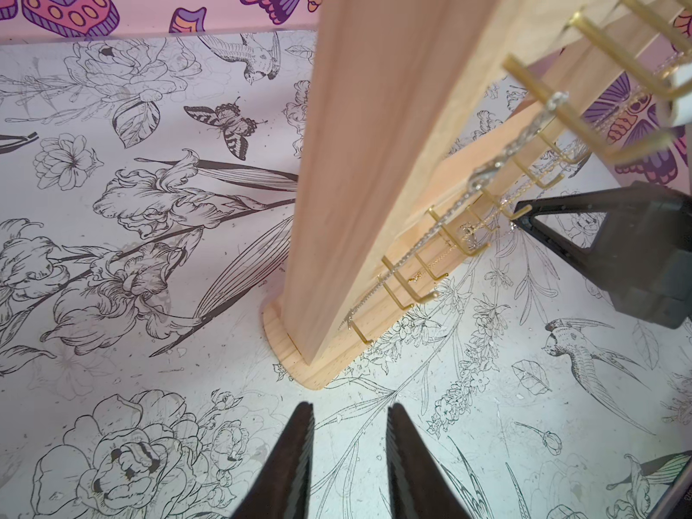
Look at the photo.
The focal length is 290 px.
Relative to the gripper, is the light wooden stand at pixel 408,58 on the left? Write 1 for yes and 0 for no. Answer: 0
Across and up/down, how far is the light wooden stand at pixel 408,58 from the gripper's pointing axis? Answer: right: 1.2 cm, up: 9.5 cm
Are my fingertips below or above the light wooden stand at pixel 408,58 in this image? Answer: below
